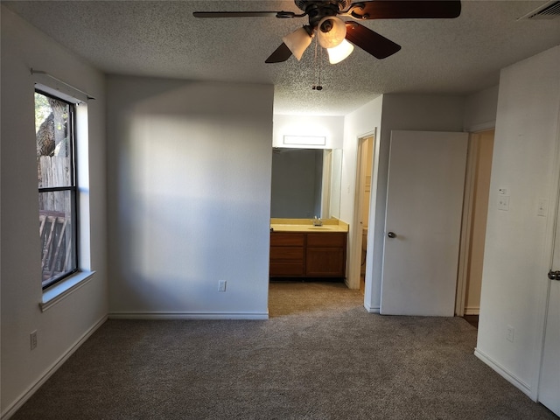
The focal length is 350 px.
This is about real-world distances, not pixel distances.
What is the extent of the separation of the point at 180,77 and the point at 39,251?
6.02 feet

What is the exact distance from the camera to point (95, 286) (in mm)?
3121

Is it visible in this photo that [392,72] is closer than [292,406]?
No

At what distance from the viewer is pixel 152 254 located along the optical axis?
3385 mm

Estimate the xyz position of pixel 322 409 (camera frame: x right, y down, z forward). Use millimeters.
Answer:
(260, 1218, 2168)

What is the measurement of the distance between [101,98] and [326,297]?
3141mm

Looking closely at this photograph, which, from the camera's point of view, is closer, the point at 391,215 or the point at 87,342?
the point at 87,342

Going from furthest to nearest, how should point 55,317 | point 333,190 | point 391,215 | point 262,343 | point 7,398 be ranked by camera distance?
point 333,190
point 391,215
point 262,343
point 55,317
point 7,398

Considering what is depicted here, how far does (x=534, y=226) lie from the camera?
7.75 feet

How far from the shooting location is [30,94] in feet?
7.04

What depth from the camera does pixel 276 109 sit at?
179 inches

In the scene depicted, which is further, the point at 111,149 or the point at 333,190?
the point at 333,190

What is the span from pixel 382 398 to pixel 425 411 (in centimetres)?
26

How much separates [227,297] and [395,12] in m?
2.83

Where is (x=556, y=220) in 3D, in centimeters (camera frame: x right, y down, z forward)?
(171, 7, 219)

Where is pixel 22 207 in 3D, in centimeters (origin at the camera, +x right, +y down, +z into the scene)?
(-151, -1, 208)

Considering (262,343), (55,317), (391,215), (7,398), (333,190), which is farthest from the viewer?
(333,190)

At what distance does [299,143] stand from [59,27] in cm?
326

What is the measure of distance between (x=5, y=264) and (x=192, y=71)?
6.38 feet

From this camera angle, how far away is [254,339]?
10.1ft

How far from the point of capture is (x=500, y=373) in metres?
2.63

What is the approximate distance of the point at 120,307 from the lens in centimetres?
342

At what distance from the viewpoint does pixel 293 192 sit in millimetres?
5160
